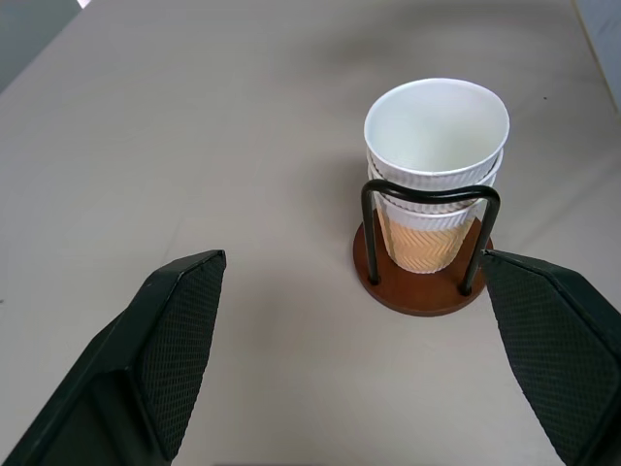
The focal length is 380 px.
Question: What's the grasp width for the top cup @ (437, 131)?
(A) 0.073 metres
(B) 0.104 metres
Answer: A

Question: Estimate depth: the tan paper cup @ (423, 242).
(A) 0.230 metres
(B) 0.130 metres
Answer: A

